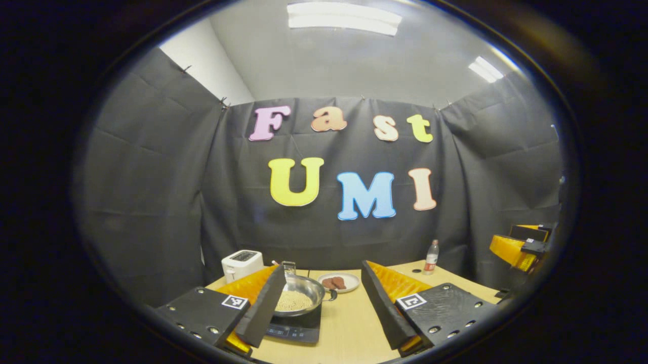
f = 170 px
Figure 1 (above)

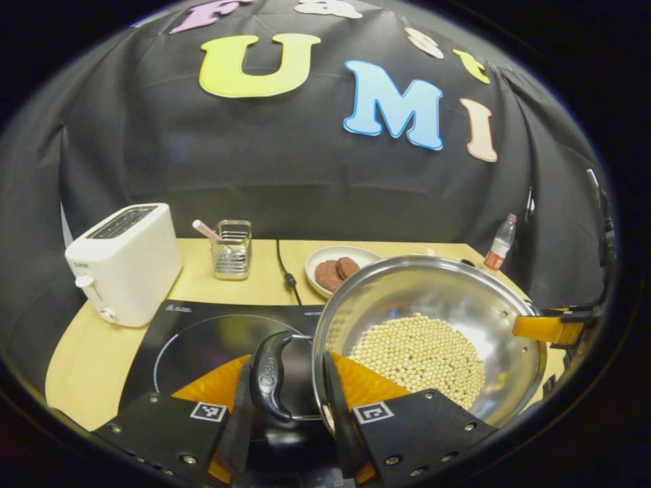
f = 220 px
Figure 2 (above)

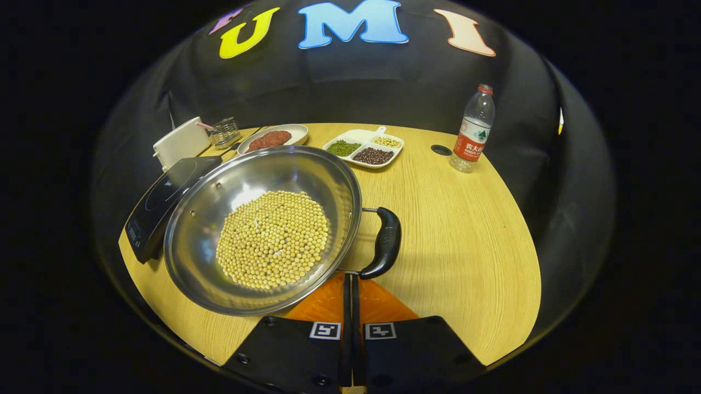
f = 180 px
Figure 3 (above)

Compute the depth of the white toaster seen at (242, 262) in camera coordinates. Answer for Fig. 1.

574mm

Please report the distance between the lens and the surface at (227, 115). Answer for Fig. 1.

1153mm

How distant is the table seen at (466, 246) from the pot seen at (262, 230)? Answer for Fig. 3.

277mm

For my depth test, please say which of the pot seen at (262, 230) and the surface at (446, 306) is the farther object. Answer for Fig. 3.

The pot seen at (262, 230)

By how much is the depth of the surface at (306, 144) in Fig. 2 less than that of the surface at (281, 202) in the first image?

451mm

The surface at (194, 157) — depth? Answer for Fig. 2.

473mm

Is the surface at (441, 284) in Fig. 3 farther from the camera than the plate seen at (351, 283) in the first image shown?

No

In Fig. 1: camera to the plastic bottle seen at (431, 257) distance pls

647mm

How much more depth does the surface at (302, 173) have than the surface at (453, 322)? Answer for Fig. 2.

344mm

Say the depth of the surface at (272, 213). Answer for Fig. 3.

236mm

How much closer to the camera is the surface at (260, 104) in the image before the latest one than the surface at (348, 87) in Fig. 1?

1785mm

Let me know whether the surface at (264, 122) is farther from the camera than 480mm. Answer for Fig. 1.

Yes

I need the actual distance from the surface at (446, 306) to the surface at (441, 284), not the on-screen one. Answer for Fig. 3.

31mm

